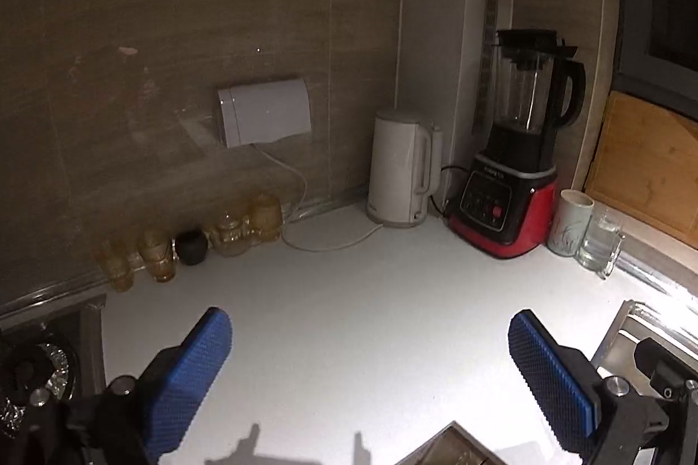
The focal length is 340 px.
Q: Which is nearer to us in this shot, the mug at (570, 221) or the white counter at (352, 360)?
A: Going with the white counter.
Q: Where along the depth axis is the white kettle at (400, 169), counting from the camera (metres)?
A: It's 0.742 m away.
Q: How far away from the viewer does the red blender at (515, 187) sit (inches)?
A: Close to 25.6 in.
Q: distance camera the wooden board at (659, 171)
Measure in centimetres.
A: I'd estimate 63.2 cm.
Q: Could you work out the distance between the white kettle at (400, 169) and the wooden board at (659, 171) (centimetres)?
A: Roughly 68.0 cm in a straight line.
